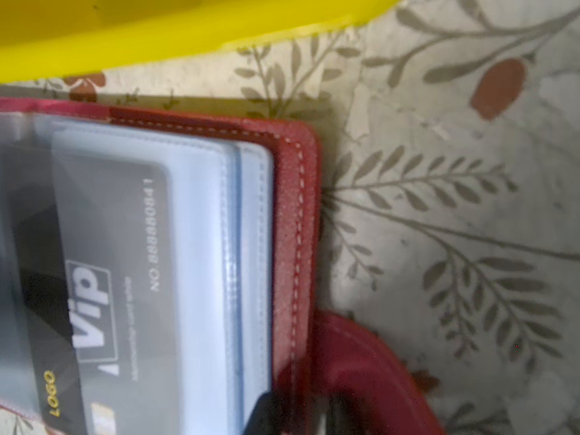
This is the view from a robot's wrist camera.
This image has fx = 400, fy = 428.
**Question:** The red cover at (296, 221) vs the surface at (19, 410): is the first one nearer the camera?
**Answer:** Yep

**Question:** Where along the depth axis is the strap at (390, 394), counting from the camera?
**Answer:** ~86 mm

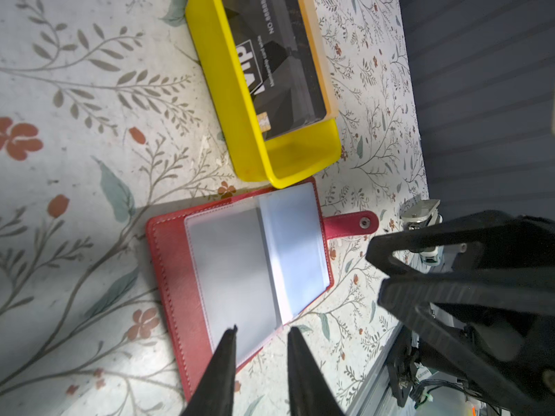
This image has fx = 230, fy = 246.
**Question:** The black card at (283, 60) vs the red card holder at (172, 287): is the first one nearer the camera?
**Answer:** Nope

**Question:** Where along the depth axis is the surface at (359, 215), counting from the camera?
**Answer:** ~232 mm

